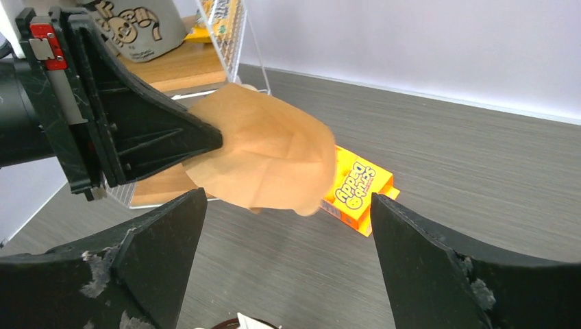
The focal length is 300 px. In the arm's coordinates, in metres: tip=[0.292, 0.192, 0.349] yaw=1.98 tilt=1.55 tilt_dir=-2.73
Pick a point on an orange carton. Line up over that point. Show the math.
Orange carton: at (362, 178)
Going straight down, the gripper lands at: (337, 325)
Error right in the image ≈ 0.063 m
Error up in the image ≈ 0.206 m
Image right, in the arm's axes = (cos(yaw), sin(yaw)) = (cos(1.98), sin(1.98)) = (-0.398, 0.917)
Image up, in the arm's axes = (-sin(yaw), cos(yaw)) = (-0.917, -0.398)
Move = error right * image right + error up * image up = 0.063 * (-0.398, 0.917) + 0.206 * (-0.917, -0.398) = (-0.214, -0.024) m
Target = tip + move = (0.292, 0.192) + (-0.214, -0.024) = (0.078, 0.168) m
Distance to move = sqrt((-0.214)^2 + (-0.024)^2) = 0.215 m
Already lined up (within 0.02 m)? 0.215 >= 0.02, so no
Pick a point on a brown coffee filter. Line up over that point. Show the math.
Brown coffee filter: at (269, 171)
Going straight down, the gripper lands at: (337, 325)
Error right in the image ≈ -0.022 m
Error up in the image ≈ 0.051 m
Image right, in the arm's axes = (cos(yaw), sin(yaw)) = (cos(1.98), sin(1.98)) = (-0.398, 0.917)
Image up, in the arm's axes = (-sin(yaw), cos(yaw)) = (-0.917, -0.398)
Move = error right * image right + error up * image up = -0.022 * (-0.398, 0.917) + 0.051 * (-0.917, -0.398) = (-0.038, -0.040) m
Target = tip + move = (0.292, 0.192) + (-0.038, -0.040) = (0.254, 0.152) m
Distance to move = sqrt((-0.038)^2 + (-0.040)^2) = 0.055 m
Already lined up (within 0.02 m)? 0.055 >= 0.02, so no
